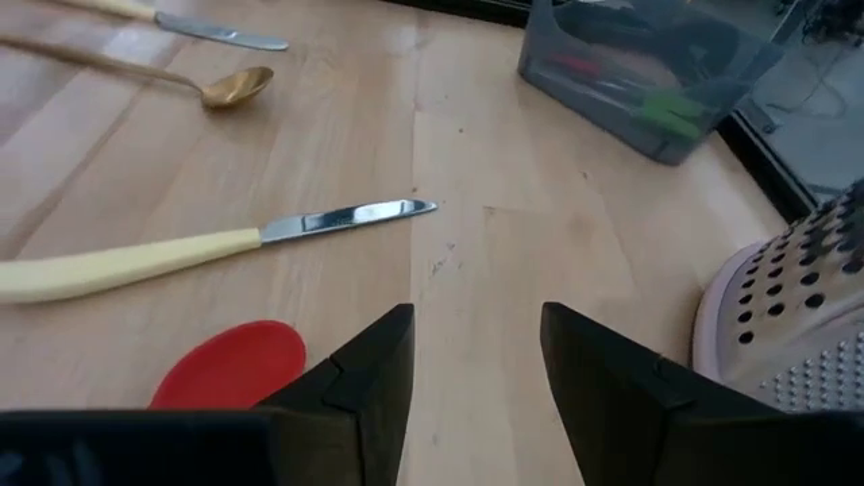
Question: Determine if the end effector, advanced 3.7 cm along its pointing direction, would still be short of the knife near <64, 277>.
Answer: Yes

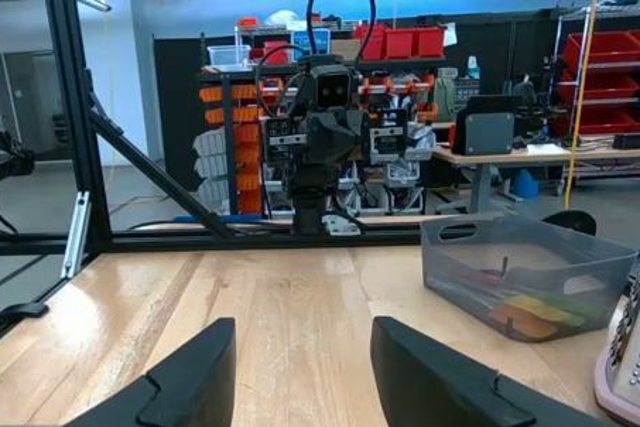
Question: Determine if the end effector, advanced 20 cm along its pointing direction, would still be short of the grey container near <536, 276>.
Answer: Yes

